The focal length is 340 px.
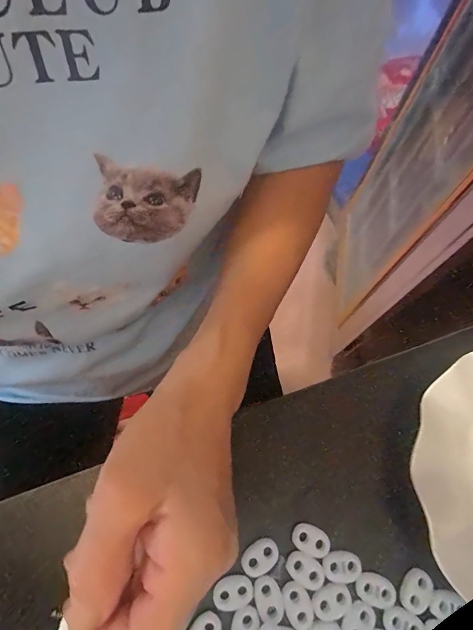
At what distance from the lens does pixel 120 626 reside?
0.436 feet

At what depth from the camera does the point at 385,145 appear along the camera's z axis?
799 mm

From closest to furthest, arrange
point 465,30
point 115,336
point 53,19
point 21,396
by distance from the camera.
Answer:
1. point 53,19
2. point 115,336
3. point 21,396
4. point 465,30

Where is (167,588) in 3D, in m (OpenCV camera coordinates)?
(-0.026, 0.102, 0.127)

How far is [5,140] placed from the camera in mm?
147

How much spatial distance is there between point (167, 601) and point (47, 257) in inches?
6.75

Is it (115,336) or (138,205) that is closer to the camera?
(138,205)

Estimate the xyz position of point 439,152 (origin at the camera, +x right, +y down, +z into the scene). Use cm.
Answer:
(35.1, -28.1, 58.6)

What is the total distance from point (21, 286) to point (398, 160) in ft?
2.62

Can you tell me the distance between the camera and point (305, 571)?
0.644ft

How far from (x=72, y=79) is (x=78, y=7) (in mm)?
25

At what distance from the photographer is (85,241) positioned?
0.614 feet

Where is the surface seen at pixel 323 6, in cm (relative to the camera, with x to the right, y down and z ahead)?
(4.3, -15.2, 16.6)

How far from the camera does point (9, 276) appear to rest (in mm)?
189

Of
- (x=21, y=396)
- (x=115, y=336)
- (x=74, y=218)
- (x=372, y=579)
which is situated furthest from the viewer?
(x=21, y=396)

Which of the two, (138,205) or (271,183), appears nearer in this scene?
(138,205)

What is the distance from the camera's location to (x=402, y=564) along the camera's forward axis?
201 mm

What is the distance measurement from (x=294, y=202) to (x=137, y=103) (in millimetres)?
123

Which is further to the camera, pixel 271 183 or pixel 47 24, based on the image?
pixel 271 183

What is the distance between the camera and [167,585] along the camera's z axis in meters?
0.13

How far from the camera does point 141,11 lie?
0.13 metres

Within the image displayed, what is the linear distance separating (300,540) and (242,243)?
0.633 feet

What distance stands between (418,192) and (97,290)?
0.67m
